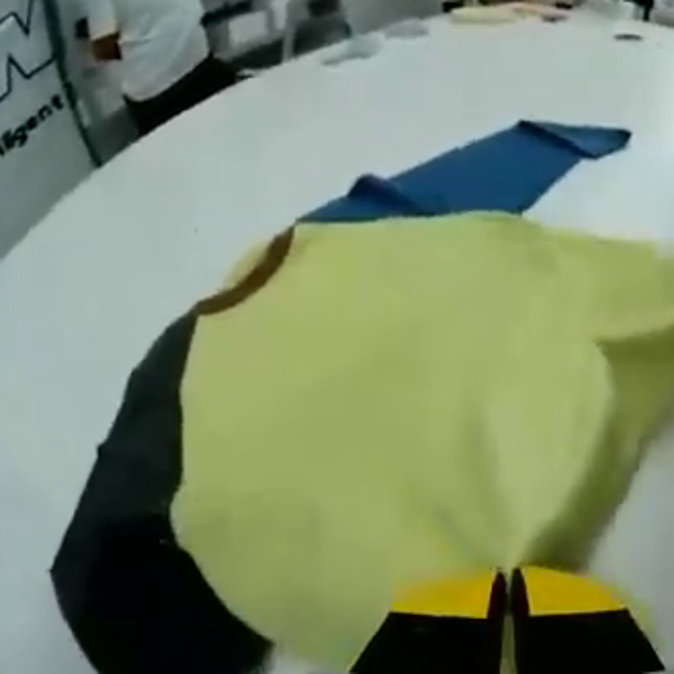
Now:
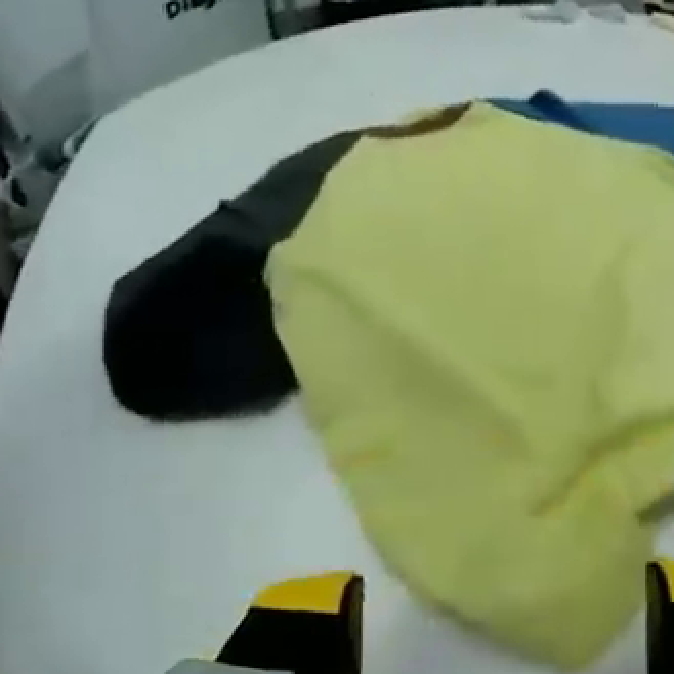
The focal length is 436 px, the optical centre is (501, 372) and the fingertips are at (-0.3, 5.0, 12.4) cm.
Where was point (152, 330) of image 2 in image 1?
[114, 623]
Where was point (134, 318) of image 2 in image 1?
[92, 614]
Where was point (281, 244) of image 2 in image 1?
[176, 498]
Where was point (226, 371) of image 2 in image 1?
[199, 648]
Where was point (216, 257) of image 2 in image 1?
[128, 534]
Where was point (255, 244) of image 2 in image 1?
[153, 509]
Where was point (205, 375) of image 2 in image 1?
[184, 656]
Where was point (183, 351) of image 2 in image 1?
[151, 638]
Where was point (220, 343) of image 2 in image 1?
[177, 620]
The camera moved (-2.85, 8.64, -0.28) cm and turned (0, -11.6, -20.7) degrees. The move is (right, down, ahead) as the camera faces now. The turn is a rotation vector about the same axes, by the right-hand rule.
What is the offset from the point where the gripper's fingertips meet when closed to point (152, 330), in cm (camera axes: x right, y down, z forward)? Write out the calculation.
Match in image 1: (114, 623)
Lens distortion: too large to triangulate
Depth ≈ 18.6 cm
Right of the camera ≈ -19.6 cm
Down from the camera ≈ -2.3 cm
From the fingertips = (right, down, depth) − fingertips = (-19.6, -2.3, 18.6) − (-0.3, 5.0, 12.4) = (-19.3, -7.3, 6.2) cm
Between the fingers? no
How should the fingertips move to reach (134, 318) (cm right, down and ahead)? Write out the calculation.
Match in image 1: (92, 614)
Lens distortion: too large to triangulate
Depth ≈ 18.2 cm
Right of the camera ≈ -21.0 cm
Down from the camera ≈ -3.1 cm
From the fingertips = (right, down, depth) − fingertips = (-21.0, -3.1, 18.2) − (-0.3, 5.0, 12.4) = (-20.7, -8.1, 5.8) cm
Between the fingers? no
